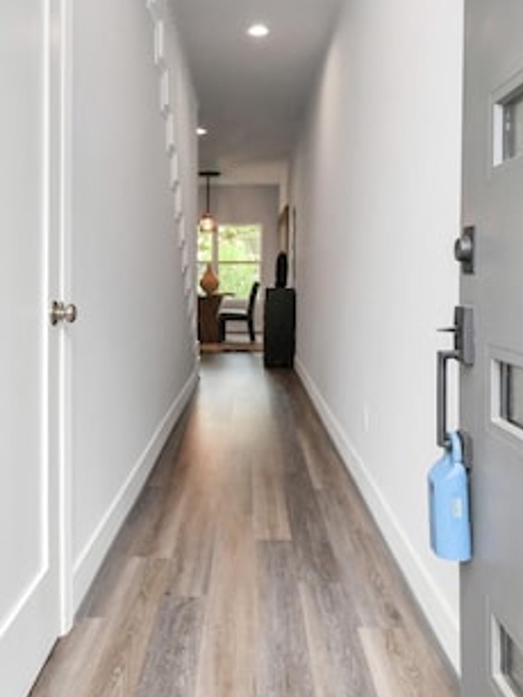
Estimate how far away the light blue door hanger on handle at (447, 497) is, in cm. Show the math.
Edges: (450, 432), (457, 563)
Real size ~ 23.1 cm
Size in the image = sqrt((457 - 450)**2 + (563 - 432)**2) = 131 px
Focal length ~ 650 px
Distance = focal length * real size / size in the image = 650 * 23.1 / 131 = 114.6 cm
